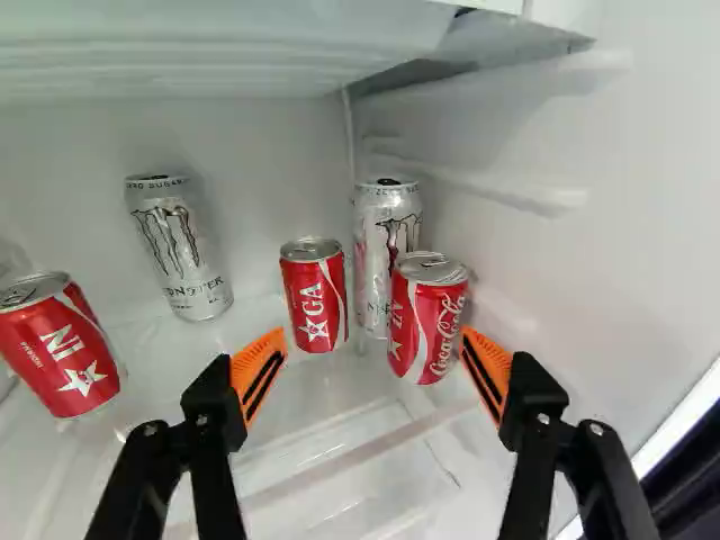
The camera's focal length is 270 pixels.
Please report the distance between the lens and point x=448, y=158. I need it in cm. A rough figure will do. Return JSON.

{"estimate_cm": 21}

Can you tell if point x=335, y=442 is more than 62 cm away from the camera? Return JSON.

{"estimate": false}

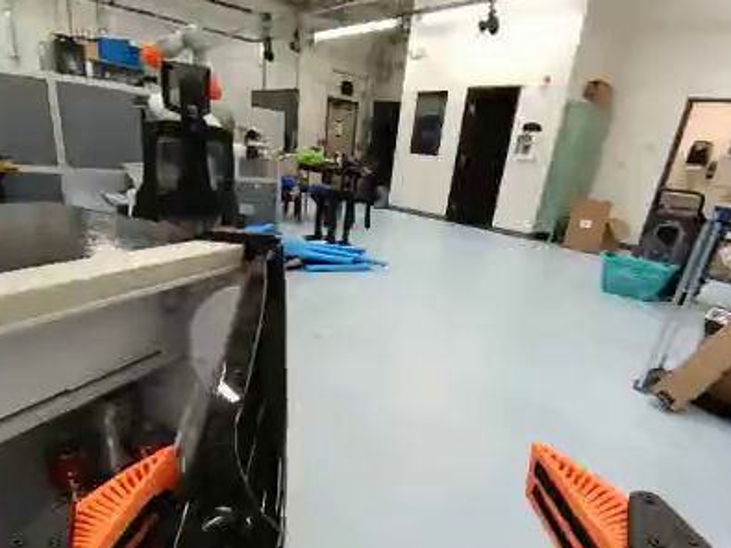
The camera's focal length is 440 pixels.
Please report the distance between the lens and point x=552, y=278. I need it in cm. A rough figure will do. Return JSON.

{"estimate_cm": 451}

Can you tell if point x=574, y=339 is more than 100 cm away from the camera? Return JSON.

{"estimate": true}

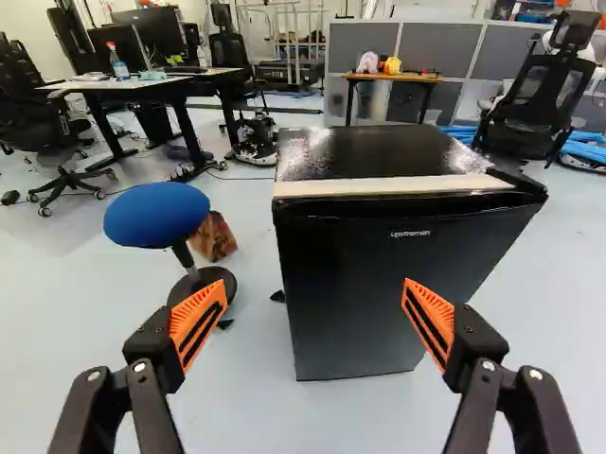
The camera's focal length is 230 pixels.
Please report the distance between the lens and the round blue-seated stool at x=156, y=216. I need it in cm. A rough figure will do. Return JSON.

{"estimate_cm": 66}

Can you tell if the black box-shaped fridge at x=368, y=275 is more than 100 cm away from the camera? Return JSON.

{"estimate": false}

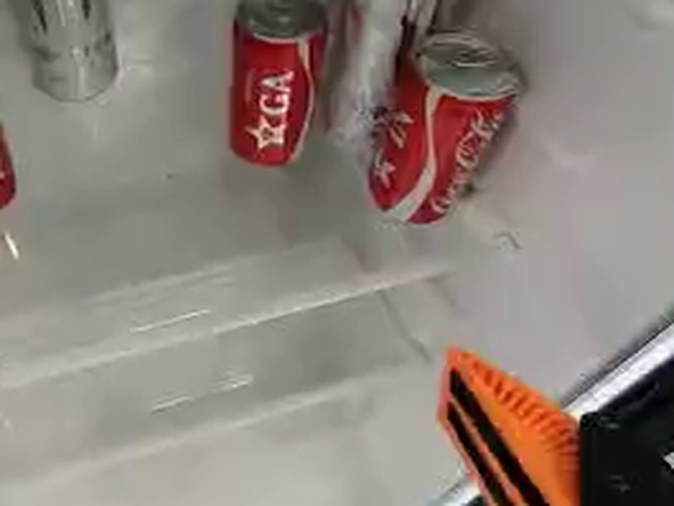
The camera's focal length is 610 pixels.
Please report the distance between the lens and the tall silver-and-red can at x=400, y=3. I need it in cm. A rough figure will do. Return JSON.

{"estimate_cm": 34}

Can you tell if the red-and-white can at x=446, y=130 is more than 20 cm away from the camera? Return JSON.

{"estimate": true}

